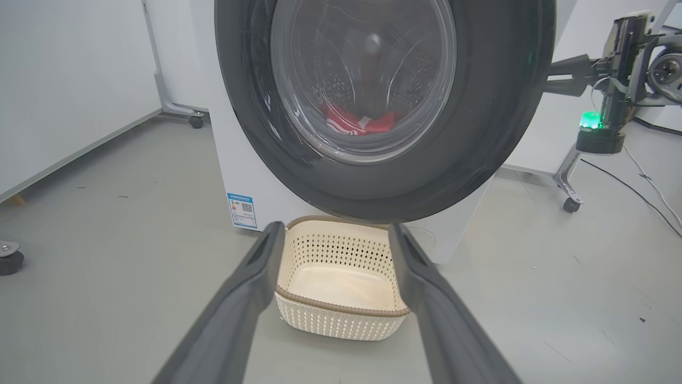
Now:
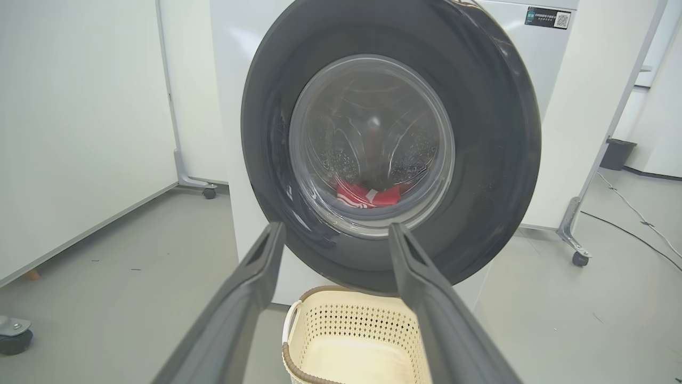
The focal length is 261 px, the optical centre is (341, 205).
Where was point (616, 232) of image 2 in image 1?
[612, 182]
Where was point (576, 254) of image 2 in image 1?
[569, 199]
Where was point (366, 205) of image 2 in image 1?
[357, 131]
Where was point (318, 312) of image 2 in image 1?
[305, 241]
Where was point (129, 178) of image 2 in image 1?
[107, 101]
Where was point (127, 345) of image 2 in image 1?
[118, 267]
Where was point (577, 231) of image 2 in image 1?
[574, 178]
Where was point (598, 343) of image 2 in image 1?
[573, 283]
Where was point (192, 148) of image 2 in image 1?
[174, 70]
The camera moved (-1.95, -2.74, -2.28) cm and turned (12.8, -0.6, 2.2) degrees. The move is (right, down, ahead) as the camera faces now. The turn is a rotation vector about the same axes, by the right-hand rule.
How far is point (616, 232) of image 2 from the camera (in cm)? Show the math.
Same point in image 1: (612, 182)
Lens distortion: too large to triangulate
Depth by eye ~ 127.7 cm
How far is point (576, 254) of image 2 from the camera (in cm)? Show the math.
Same point in image 1: (569, 199)
Lens distortion: too large to triangulate
Depth by eye ~ 99.2 cm
